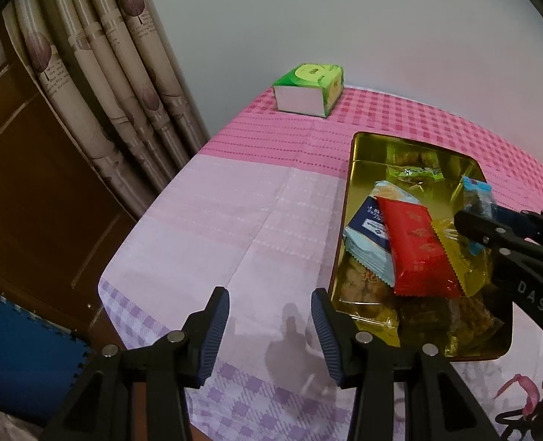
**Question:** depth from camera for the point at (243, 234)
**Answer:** The point at (243, 234) sits about 25.2 cm away.

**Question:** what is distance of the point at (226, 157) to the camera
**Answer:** Its depth is about 33.9 cm.

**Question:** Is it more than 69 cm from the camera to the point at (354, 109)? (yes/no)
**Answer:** no

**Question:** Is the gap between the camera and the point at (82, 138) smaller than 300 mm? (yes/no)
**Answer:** no

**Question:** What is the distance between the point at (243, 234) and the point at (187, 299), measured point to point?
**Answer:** The distance is about 9.3 cm.

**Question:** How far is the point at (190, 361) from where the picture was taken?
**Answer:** Depth: 6.4 cm.

